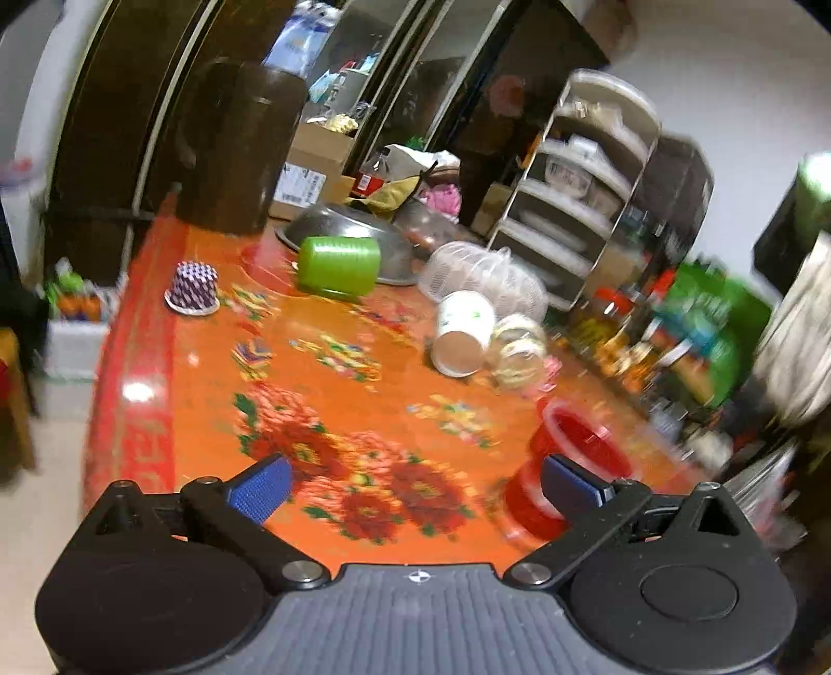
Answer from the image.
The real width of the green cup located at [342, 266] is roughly 0.09 m.
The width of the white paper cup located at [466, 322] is 0.05 m.
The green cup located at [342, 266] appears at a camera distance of 0.42 m.
